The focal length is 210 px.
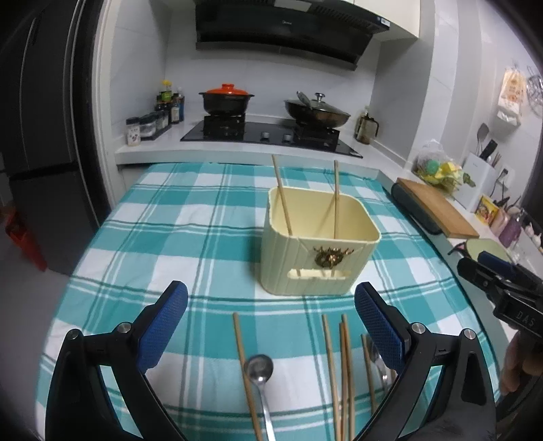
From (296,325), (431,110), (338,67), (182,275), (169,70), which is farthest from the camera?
(338,67)

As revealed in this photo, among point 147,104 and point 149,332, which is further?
point 147,104

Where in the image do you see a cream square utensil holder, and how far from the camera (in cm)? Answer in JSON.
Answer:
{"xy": [319, 244], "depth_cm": 25.0}

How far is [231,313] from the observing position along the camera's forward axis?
0.282 metres

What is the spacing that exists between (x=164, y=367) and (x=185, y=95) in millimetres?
1252

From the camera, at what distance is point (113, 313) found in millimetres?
233

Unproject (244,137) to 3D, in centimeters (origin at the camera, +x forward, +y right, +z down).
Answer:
(77.0, -9.9, -34.0)

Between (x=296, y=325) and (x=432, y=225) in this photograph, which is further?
(x=432, y=225)

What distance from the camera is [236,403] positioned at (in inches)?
7.05

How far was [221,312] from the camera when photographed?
28.0 centimetres

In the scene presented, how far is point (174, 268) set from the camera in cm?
32.8

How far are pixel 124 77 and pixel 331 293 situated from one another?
95.4cm

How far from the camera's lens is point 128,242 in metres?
0.353

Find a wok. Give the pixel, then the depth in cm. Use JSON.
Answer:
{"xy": [318, 110], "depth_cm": 74.8}

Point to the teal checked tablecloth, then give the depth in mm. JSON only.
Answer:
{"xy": [190, 217], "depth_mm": 441}

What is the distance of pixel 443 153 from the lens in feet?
2.192

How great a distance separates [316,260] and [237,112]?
80.5cm

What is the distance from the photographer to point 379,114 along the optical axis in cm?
99.4

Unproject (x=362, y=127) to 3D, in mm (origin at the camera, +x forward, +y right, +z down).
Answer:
(1073, 559, -582)

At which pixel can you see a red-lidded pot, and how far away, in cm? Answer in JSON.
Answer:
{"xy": [226, 98], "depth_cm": 73.8}

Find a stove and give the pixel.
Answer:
(267, 132)

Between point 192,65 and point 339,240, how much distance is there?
1.211 m

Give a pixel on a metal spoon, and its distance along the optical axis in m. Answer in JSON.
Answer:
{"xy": [259, 372], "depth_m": 0.203}
